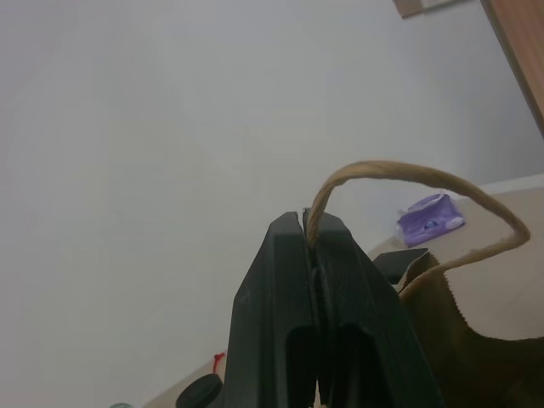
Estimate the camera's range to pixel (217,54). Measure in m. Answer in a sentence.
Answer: The camera sees pixel (217,54) at a depth of 0.771 meters.
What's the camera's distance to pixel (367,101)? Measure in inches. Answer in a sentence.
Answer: Pixel (367,101) sits 32.6 inches from the camera.
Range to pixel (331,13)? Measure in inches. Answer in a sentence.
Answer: The distance between the lens and pixel (331,13) is 32.7 inches.
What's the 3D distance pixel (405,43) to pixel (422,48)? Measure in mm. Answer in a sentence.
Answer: The straight-line distance between pixel (405,43) and pixel (422,48) is 57 millimeters.
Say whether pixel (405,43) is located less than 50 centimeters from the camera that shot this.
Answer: no
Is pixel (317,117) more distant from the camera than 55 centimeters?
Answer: yes
